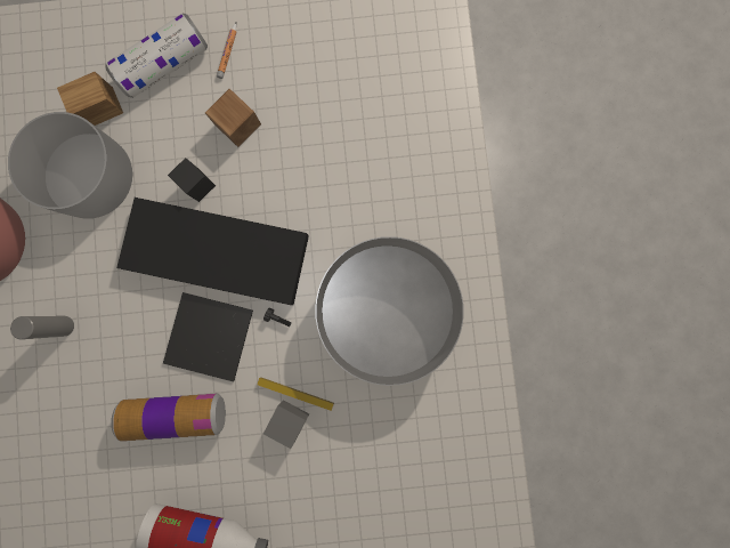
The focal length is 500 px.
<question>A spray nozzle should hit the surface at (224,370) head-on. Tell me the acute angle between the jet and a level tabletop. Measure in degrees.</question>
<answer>90 deg</answer>
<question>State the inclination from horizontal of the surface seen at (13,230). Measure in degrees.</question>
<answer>80 deg</answer>
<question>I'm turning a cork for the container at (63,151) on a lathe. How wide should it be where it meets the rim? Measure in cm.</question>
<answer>12 centimetres</answer>
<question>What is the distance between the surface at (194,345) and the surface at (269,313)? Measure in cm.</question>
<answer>12 centimetres</answer>
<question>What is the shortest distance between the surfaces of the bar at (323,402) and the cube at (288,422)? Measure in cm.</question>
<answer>1 centimetre</answer>
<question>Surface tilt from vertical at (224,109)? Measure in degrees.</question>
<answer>90 deg</answer>
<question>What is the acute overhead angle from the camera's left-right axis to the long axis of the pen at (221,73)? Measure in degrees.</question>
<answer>75 deg</answer>
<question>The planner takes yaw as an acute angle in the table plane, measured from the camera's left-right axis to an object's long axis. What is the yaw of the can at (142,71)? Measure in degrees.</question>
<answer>34 deg</answer>
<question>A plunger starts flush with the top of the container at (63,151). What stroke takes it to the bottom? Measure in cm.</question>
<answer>7 centimetres</answer>
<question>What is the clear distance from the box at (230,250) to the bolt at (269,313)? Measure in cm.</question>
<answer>1 centimetre</answer>
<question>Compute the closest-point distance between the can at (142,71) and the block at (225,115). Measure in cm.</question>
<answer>8 centimetres</answer>
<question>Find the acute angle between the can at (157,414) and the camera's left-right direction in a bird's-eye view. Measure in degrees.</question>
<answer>4 deg</answer>
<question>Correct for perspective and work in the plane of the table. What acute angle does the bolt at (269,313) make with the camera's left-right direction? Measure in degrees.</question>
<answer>24 deg</answer>
